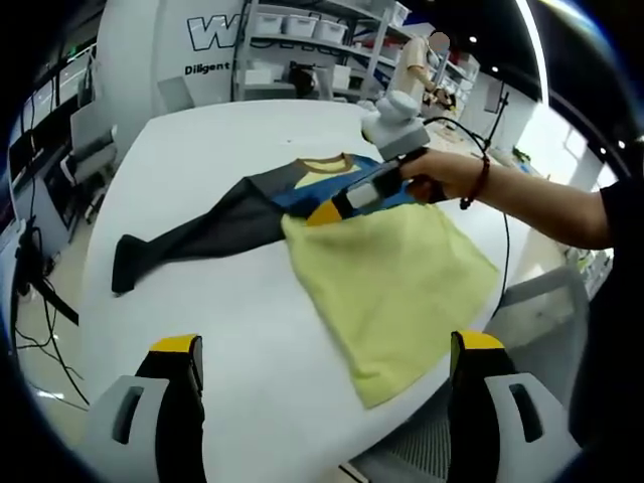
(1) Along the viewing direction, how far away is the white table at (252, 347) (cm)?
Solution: The camera is 18 centimetres from the white table at (252, 347).
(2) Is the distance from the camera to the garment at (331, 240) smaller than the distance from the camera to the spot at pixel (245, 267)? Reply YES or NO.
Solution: NO
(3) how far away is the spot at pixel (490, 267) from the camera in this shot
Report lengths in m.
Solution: Approximately 0.34 metres.
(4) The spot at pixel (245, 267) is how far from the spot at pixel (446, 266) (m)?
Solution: They're about 0.30 metres apart.
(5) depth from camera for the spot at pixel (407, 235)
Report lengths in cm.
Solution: It's roughly 34 centimetres from the lens.
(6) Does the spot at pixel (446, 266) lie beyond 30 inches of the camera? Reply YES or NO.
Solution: NO
